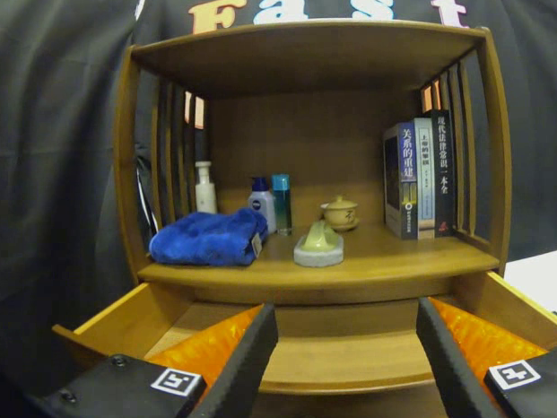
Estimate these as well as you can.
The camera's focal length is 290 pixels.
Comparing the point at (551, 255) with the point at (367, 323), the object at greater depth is the point at (551, 255).
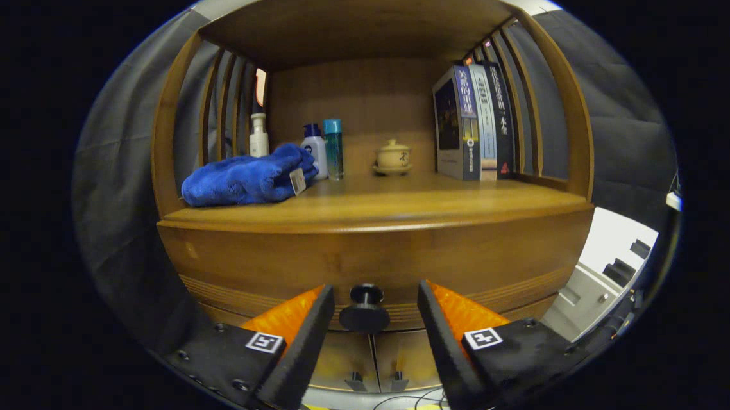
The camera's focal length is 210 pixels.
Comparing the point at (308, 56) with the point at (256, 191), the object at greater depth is the point at (308, 56).
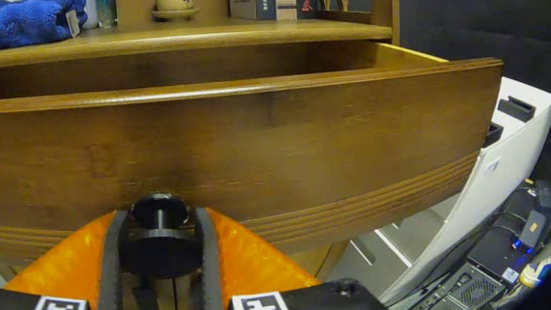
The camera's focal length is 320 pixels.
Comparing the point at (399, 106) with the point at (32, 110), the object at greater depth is the point at (399, 106).
